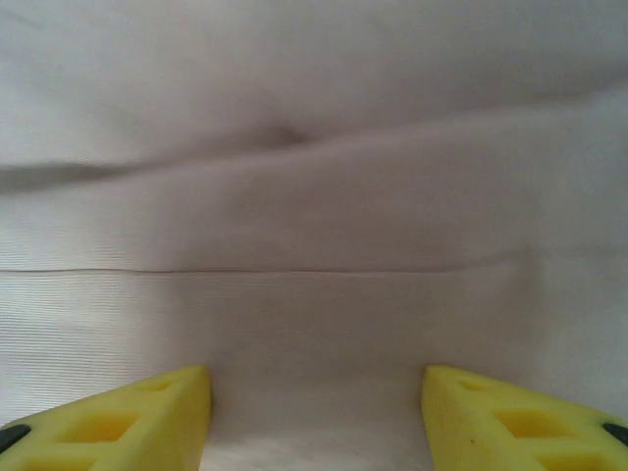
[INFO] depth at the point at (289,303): 0.099 meters
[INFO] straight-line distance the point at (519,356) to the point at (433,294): 0.028 meters
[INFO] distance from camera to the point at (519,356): 0.097 meters
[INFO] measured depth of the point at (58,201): 0.099 meters
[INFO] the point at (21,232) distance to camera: 0.102 meters
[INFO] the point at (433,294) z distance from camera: 0.095 meters
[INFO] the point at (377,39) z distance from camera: 0.084 meters
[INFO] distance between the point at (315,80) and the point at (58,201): 0.073 meters
